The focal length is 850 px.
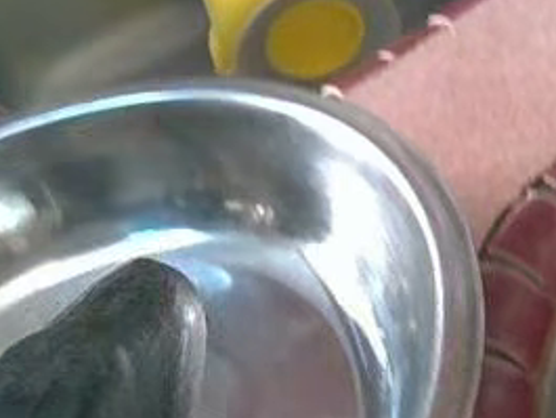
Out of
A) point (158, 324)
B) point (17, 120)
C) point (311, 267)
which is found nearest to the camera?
point (158, 324)

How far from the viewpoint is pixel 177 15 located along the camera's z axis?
0.61 metres

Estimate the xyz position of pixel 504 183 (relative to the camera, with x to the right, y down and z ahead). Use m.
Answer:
(0.047, -0.005, 0.172)

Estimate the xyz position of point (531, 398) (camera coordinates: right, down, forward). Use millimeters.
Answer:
(46, 34, 147)

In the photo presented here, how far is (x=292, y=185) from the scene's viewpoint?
0.17 m

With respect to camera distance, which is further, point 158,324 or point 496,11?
point 496,11

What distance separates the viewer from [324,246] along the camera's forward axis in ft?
0.54

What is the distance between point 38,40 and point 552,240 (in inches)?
18.91

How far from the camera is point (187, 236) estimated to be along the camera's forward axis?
184mm

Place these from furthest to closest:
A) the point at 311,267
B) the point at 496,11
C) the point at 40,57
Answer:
the point at 40,57 → the point at 496,11 → the point at 311,267

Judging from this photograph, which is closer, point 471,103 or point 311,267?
point 311,267

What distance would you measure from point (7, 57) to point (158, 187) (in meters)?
0.42

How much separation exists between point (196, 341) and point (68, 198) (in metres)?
0.10

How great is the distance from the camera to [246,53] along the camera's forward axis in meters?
0.48

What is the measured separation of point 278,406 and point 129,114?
7.0 centimetres

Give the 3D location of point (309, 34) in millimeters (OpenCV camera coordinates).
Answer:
(18, -96, 478)

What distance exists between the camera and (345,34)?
1.586 feet

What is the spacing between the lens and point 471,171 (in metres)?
0.18

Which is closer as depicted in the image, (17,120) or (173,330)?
(173,330)

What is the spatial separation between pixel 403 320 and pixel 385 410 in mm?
15

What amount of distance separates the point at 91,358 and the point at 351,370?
0.249 ft

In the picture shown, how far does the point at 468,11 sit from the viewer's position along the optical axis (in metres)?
0.23

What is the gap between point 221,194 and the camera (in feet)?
0.59
